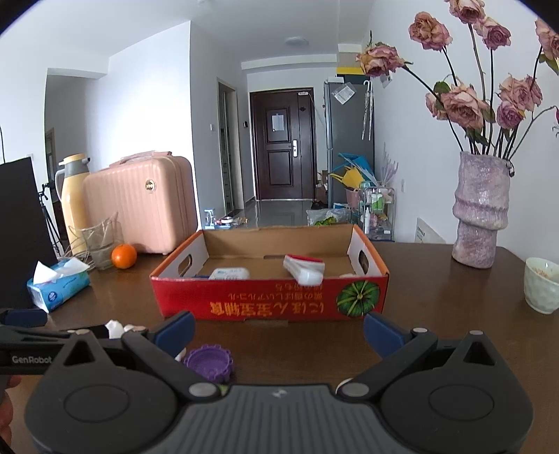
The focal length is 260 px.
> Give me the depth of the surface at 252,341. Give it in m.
0.318m or so.
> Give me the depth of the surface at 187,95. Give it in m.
2.350m or so.
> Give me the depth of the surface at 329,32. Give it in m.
2.554m or so.
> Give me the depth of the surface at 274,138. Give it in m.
4.481m or so.
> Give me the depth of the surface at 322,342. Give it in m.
0.309m or so.
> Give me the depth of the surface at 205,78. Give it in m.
2.637m or so.
